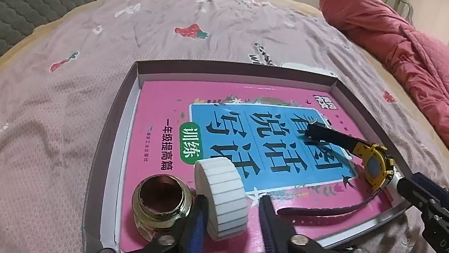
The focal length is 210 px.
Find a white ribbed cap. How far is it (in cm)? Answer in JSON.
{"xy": [225, 202], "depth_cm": 9.9}
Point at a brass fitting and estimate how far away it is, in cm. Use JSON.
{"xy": [160, 205], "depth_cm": 10.6}
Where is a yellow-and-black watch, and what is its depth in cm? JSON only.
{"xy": [376, 165], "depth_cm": 17.3}
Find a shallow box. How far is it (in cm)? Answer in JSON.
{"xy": [112, 132], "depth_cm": 15.0}
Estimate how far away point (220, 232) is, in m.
0.10
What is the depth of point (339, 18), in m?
0.75
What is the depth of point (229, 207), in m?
0.10
